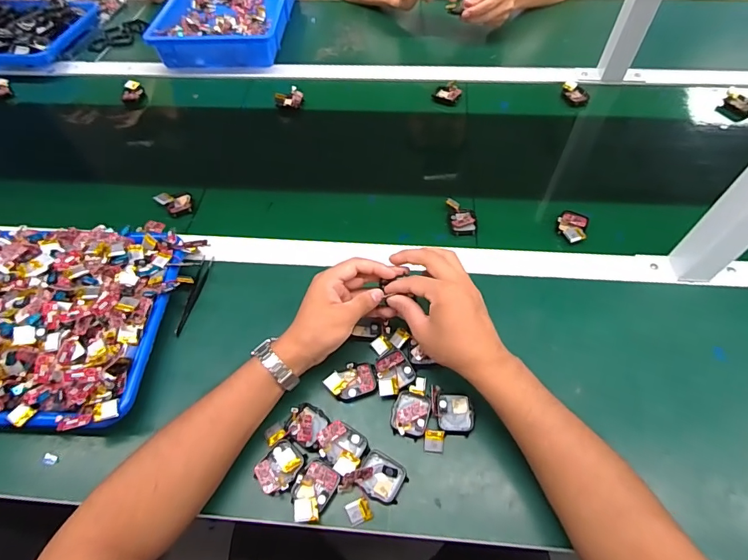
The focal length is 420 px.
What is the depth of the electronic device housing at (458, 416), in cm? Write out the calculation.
Edge pixels: (455, 394), (455, 434)
True span across the line of sight ≈ 4.2 cm
Span in the image = 434 − 394 = 40 px
Depth = focal length × true span / span in the image = 420 × 4.2 / 40 = 44.1 cm
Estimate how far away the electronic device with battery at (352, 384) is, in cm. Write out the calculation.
Edge pixels: (322, 382), (376, 382)
True span across the line of sight ≈ 6.0 cm
Span in the image = 376 − 322 = 54 px
Depth = focal length × true span / span in the image = 420 × 6.0 / 54 = 46.7 cm
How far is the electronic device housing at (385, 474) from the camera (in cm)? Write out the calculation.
Edge pixels: (360, 465), (402, 486)
True span across the line of sight ≈ 4.6 cm
Span in the image = √((402 − 360)² + (486 − 465)²) = 47 px
Depth = focal length × true span / span in the image = 420 × 4.6 / 47 = 41.1 cm
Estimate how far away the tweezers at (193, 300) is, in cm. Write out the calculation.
Edge pixels: (209, 259), (177, 336)
True span across the line of sight ≈ 10.7 cm
Span in the image = √((209 − 177)² + (336 − 259)²) = 83 px
Depth = focal length × true span / span in the image = 420 × 10.7 / 83 = 54.1 cm
